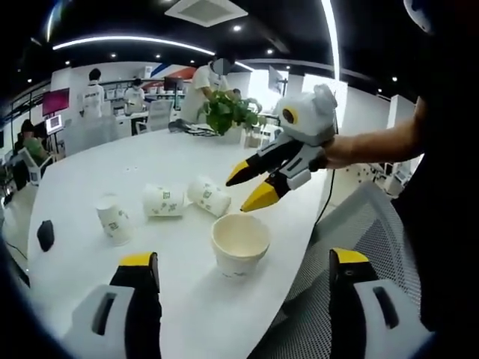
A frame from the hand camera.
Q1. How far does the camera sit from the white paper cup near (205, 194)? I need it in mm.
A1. From the viewpoint of this photo, the white paper cup near (205, 194) is 332mm away.

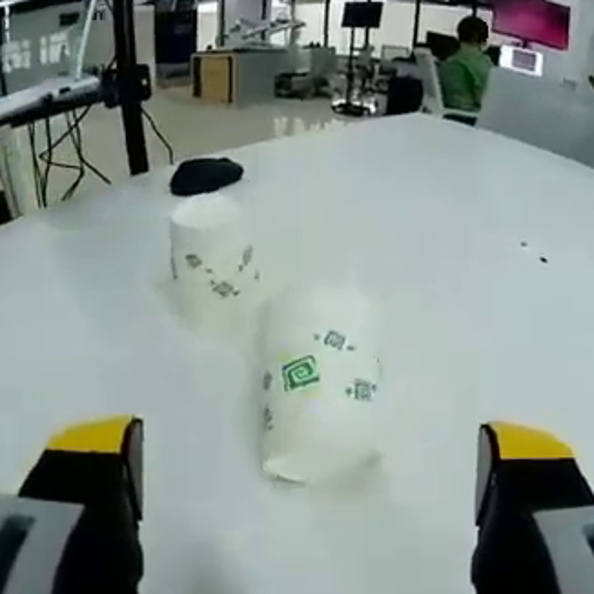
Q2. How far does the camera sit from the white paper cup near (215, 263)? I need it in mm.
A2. From the viewpoint of this photo, the white paper cup near (215, 263) is 237mm away.

